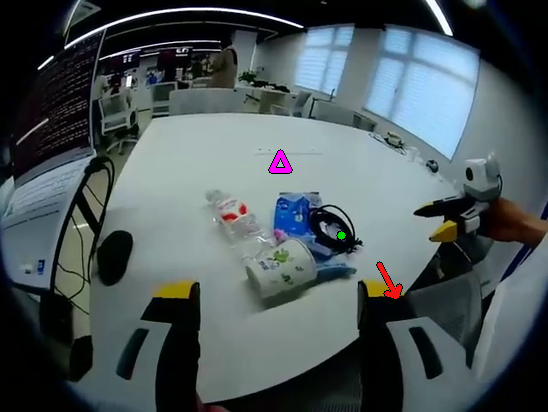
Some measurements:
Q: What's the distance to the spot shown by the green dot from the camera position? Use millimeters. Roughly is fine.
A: around 355 mm
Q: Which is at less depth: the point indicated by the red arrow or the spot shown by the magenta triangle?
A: the point indicated by the red arrow
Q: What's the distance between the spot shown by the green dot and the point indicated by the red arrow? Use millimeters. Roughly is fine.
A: around 299 mm
